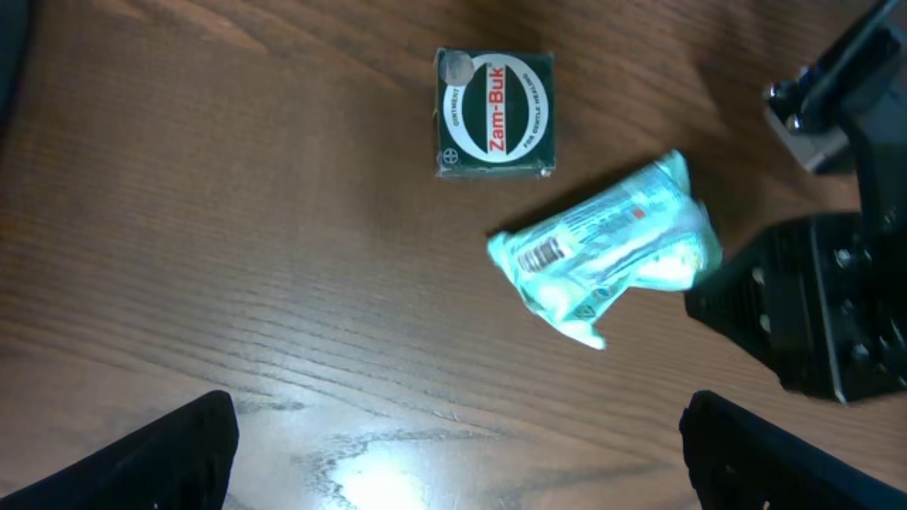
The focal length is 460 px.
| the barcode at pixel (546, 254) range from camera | 24.3 centimeters |
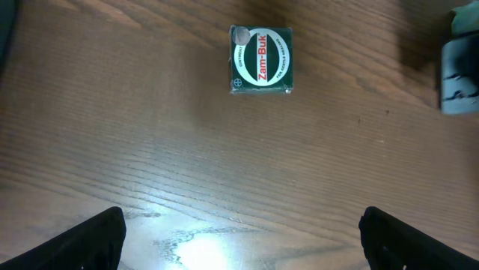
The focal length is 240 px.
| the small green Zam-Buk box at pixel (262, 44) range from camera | 23.8 centimeters |
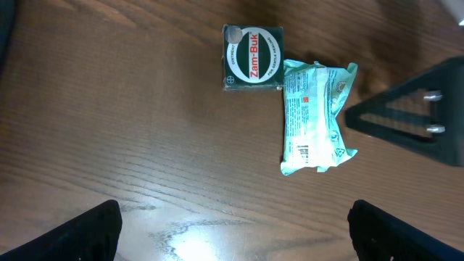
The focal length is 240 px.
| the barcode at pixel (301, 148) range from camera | 24.2 centimeters |
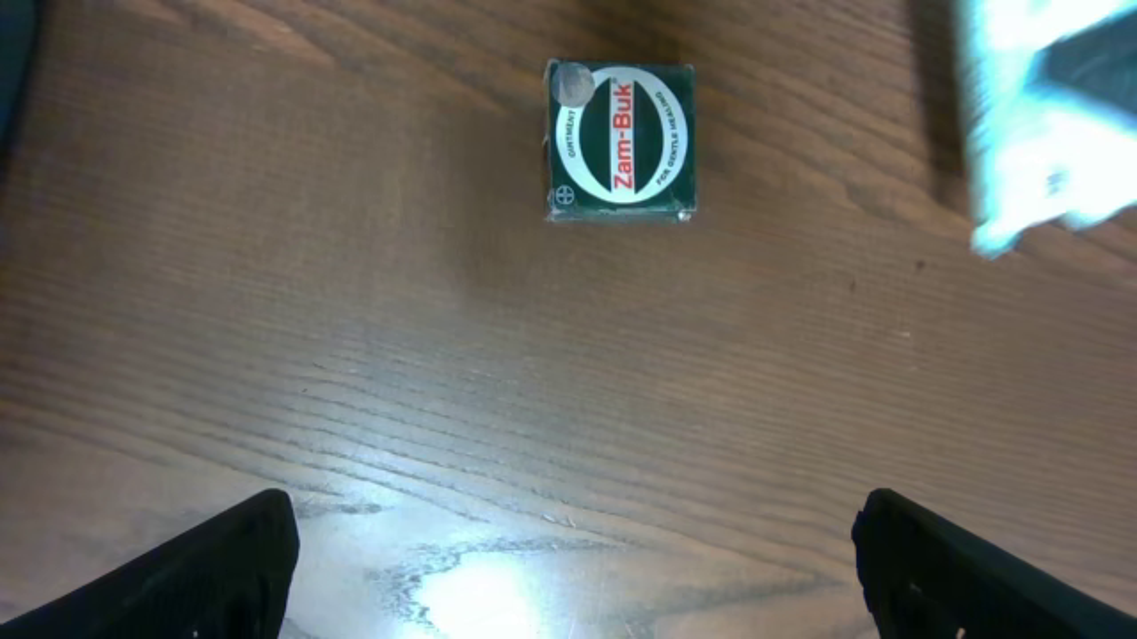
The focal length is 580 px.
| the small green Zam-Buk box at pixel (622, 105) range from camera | 23.8 centimeters |
